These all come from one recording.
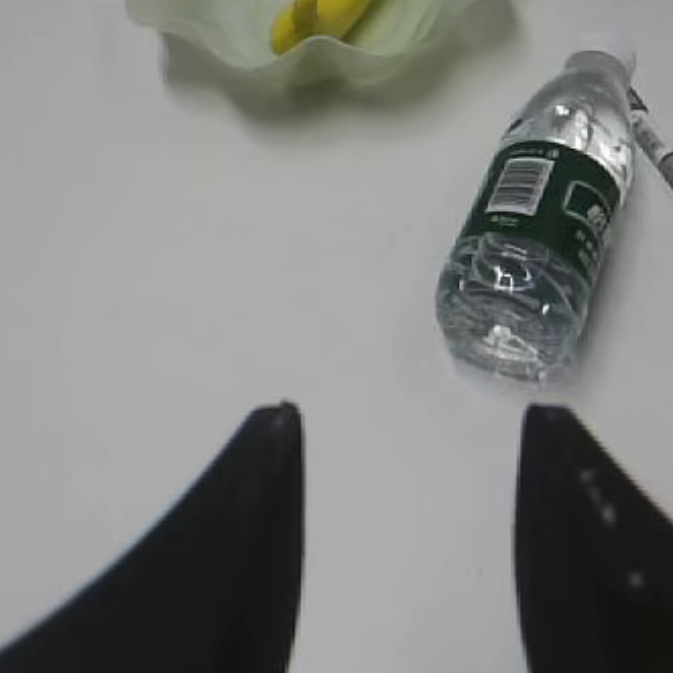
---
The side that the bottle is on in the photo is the right.
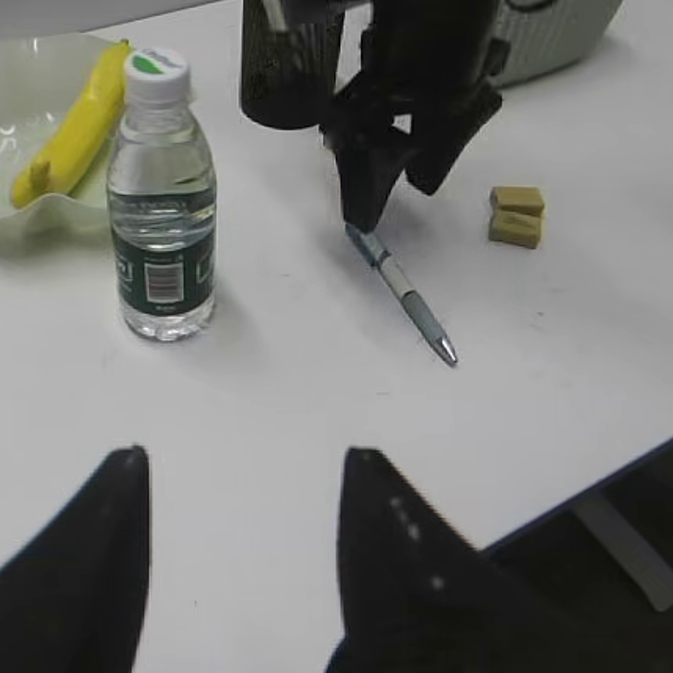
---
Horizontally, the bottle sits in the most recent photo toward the left.
